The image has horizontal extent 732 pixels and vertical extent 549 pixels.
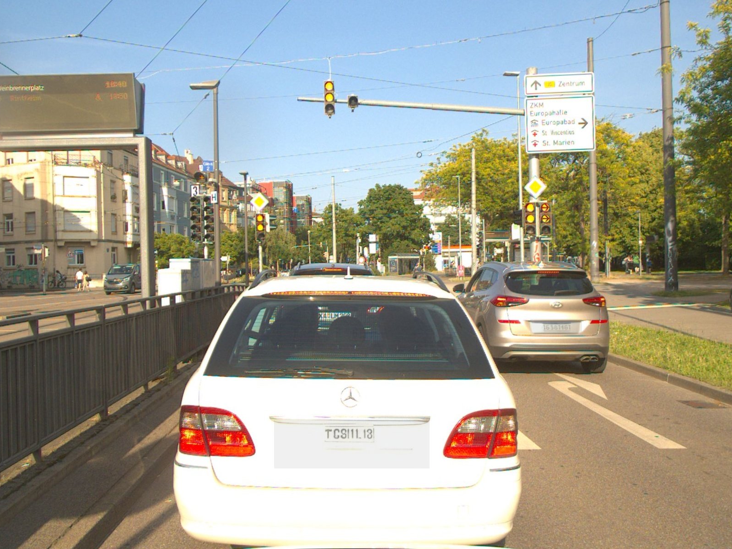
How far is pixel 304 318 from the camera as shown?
12.8ft

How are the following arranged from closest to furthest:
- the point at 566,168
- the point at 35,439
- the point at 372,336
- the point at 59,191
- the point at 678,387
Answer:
the point at 372,336 < the point at 35,439 < the point at 678,387 < the point at 566,168 < the point at 59,191

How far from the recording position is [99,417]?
249 inches

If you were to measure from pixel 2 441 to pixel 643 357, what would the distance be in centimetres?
1011

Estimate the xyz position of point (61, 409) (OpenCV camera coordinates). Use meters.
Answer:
(-2.19, 0.93, 5.28)

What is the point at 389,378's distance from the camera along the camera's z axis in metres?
3.33

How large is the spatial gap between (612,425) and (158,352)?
4918 millimetres

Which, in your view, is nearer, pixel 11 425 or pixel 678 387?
pixel 11 425

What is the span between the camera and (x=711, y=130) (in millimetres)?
23570

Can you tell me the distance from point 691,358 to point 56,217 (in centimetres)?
7106

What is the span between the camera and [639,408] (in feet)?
27.7

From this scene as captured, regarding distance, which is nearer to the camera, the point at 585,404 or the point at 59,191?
the point at 585,404

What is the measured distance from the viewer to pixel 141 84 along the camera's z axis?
8.59 m

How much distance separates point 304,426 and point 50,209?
76.3 metres

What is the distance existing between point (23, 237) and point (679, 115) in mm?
65749

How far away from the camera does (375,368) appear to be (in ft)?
10.9

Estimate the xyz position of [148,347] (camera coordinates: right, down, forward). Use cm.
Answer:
(-230, 73, 778)

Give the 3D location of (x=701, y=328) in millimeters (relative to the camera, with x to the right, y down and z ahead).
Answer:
(6860, 1061, 15264)

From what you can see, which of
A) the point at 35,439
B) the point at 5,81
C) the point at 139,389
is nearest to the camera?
the point at 35,439

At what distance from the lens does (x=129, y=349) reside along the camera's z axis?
706 centimetres

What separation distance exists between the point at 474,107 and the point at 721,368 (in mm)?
10722

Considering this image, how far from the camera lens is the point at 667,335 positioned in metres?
13.9

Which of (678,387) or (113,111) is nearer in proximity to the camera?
(113,111)
